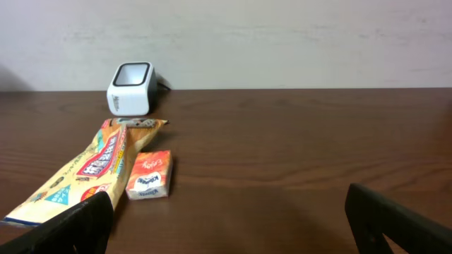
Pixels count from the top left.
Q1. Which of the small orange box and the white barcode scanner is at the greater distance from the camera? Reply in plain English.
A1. The white barcode scanner is the farther one.

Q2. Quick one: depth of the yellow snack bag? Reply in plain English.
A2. 30.1 cm, roughly.

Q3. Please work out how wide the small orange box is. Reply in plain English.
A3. Looks like 5.3 cm.

